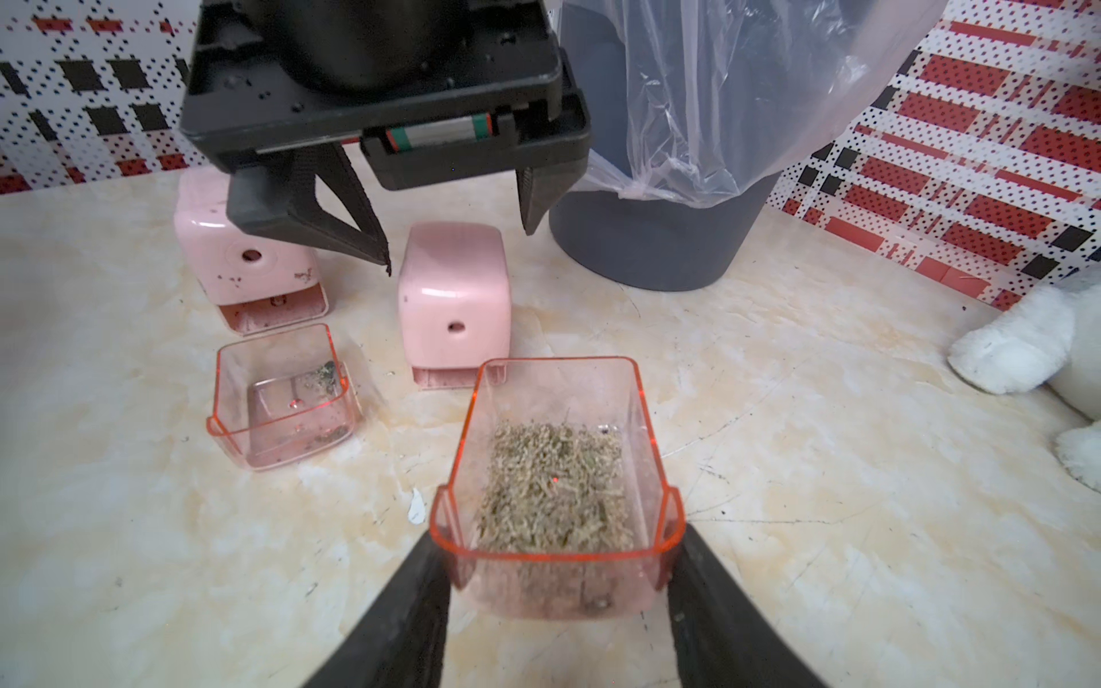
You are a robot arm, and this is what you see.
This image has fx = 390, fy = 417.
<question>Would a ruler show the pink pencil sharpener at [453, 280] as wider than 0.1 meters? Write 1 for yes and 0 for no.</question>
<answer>0</answer>
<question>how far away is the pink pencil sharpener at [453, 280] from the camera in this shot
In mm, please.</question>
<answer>187</answer>
